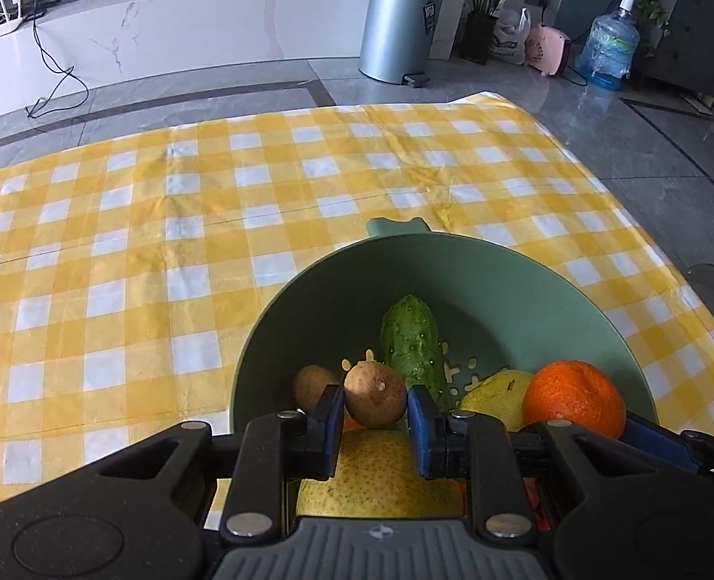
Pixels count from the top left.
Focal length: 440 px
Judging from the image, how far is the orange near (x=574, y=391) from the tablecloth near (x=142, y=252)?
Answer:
Roughly 29.0 centimetres
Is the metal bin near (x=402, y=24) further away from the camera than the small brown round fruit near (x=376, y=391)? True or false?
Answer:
True
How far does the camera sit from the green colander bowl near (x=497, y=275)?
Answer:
Roughly 23.6 centimetres
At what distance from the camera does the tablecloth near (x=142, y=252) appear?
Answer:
Roughly 29.9 centimetres
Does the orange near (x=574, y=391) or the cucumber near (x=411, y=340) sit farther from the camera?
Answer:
The cucumber
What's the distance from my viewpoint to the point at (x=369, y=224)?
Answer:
Roughly 23.0 centimetres
